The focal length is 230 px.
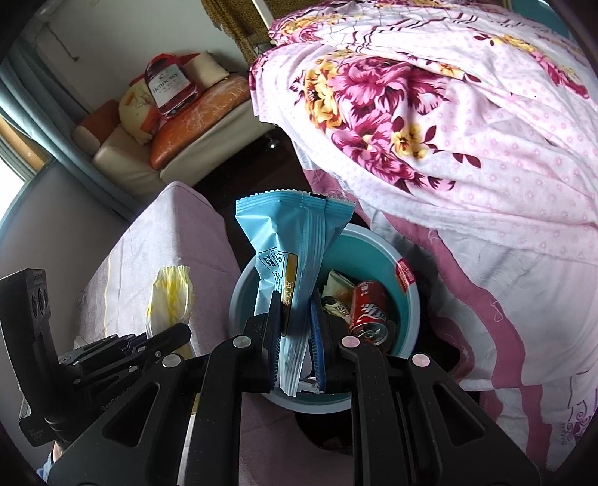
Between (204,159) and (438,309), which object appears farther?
(204,159)

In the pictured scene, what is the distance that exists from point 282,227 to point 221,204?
116.7 centimetres

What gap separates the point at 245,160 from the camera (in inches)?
50.70

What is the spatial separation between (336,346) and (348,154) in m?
0.225

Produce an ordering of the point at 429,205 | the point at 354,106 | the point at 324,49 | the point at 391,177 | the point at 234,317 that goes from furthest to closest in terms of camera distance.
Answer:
1. the point at 324,49
2. the point at 234,317
3. the point at 354,106
4. the point at 391,177
5. the point at 429,205

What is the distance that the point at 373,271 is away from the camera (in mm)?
341

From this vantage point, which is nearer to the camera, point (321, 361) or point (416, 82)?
point (321, 361)

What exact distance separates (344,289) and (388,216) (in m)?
0.153

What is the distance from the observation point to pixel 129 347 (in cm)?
13.8

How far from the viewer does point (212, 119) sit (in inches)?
36.23

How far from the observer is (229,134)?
100.5 centimetres

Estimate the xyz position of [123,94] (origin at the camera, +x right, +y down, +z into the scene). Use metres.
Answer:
(-1.203, -1.030, 1.019)

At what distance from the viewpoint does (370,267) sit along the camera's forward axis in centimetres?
33.4

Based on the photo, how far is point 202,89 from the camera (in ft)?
3.444

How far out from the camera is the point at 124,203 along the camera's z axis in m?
0.945

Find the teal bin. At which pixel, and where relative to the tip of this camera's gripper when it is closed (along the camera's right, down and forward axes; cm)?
[407,299], offset (12.0, 2.6, 9.2)

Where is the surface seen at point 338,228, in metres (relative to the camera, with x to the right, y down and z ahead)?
(0.021, -0.006, 0.113)

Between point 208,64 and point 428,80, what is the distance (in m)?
1.460
